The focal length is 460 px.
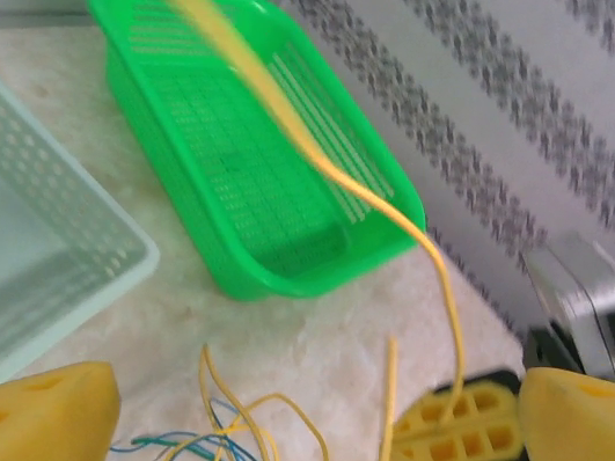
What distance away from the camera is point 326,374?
44.3 cm

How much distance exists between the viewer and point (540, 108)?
1.930 feet

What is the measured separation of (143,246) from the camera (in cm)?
32.0

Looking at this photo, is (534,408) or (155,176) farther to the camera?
(155,176)

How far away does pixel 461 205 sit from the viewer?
701 mm

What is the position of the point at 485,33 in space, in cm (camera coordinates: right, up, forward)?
(23.8, 26.3, 59.3)

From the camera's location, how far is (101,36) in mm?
517

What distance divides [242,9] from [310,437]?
48.3cm

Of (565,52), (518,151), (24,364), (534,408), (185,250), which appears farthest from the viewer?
(518,151)

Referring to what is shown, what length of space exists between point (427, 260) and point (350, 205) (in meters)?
0.155

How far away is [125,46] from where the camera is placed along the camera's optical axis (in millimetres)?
387

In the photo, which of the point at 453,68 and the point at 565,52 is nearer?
the point at 565,52

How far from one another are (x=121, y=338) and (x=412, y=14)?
0.568 m

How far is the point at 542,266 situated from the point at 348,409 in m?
0.312

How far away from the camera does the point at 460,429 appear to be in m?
0.188

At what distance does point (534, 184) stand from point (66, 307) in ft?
1.921

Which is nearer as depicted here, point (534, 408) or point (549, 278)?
point (534, 408)

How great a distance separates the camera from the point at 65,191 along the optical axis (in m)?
0.335

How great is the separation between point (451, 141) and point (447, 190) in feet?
0.253

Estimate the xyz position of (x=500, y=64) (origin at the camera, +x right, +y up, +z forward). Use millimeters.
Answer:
(259, 222, 597)

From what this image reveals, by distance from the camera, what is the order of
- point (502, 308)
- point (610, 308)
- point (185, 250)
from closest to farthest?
point (610, 308) → point (185, 250) → point (502, 308)

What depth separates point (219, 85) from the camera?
578 mm

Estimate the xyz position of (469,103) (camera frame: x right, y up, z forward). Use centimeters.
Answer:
(23.1, 18.1, 63.9)
